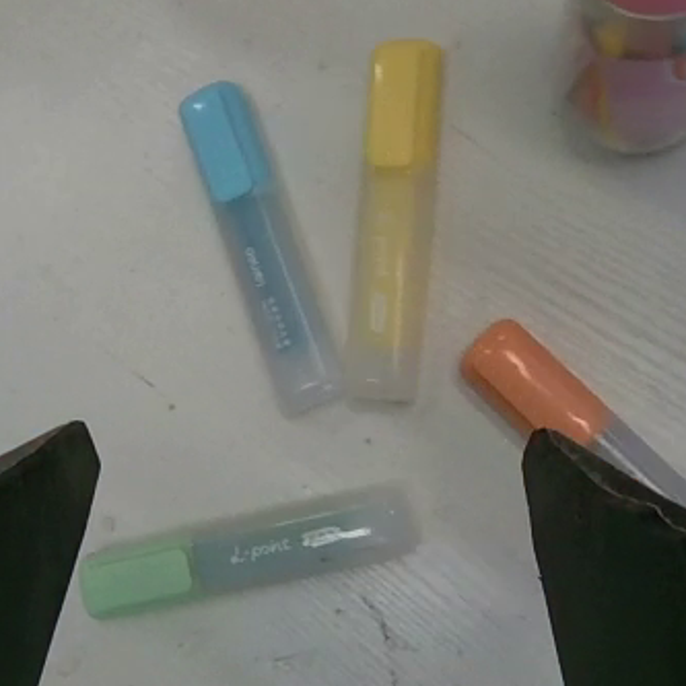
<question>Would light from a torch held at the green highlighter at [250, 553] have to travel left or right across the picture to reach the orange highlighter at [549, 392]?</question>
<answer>right</answer>
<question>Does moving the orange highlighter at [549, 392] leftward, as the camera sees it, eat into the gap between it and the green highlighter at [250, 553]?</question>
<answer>yes</answer>
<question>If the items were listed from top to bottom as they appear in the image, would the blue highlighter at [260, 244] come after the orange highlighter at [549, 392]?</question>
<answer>no</answer>
